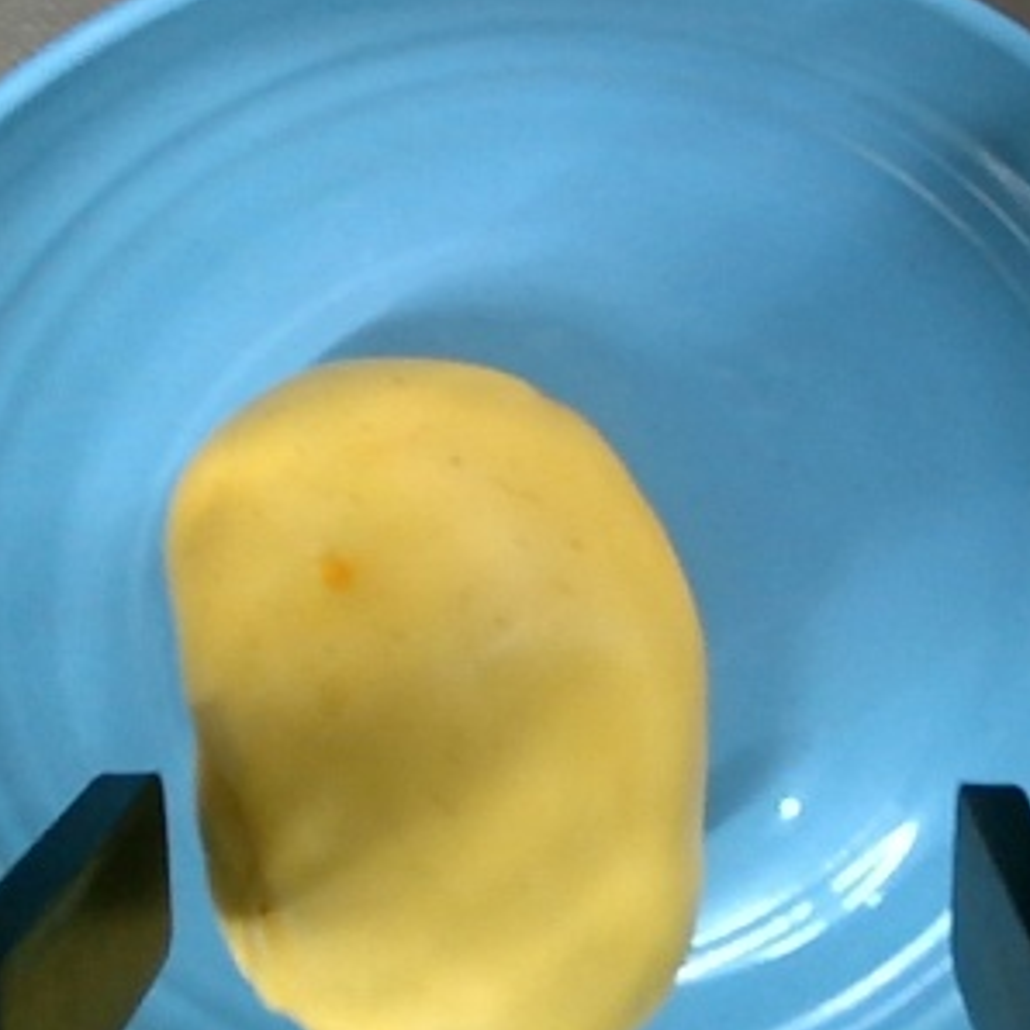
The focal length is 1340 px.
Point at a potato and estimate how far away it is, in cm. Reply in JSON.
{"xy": [440, 648], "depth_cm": 13.5}
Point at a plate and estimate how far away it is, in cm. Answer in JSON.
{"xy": [924, 350], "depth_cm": 17.2}
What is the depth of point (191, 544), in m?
0.14
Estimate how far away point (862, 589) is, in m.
0.18
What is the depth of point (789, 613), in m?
0.18
